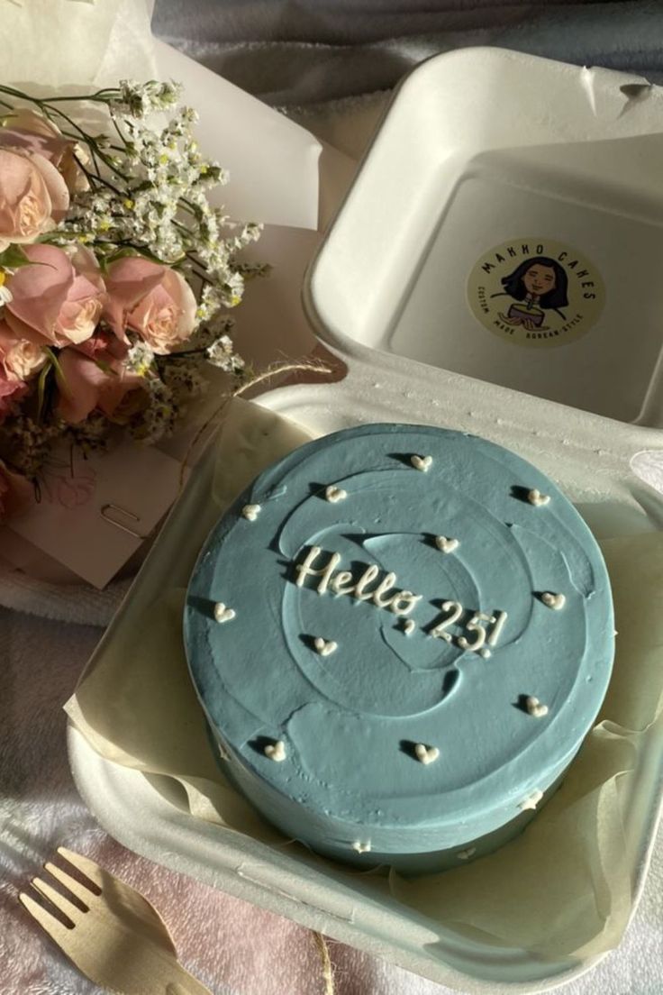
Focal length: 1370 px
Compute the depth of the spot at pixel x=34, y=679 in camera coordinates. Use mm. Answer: about 407 mm
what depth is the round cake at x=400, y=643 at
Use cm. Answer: about 33.1 cm
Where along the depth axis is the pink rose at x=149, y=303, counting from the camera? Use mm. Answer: about 377 mm
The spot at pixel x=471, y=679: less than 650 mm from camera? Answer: yes
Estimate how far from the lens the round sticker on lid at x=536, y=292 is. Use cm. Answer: about 45.4 cm
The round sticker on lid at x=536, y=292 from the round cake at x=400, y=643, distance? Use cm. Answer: about 16.8 cm
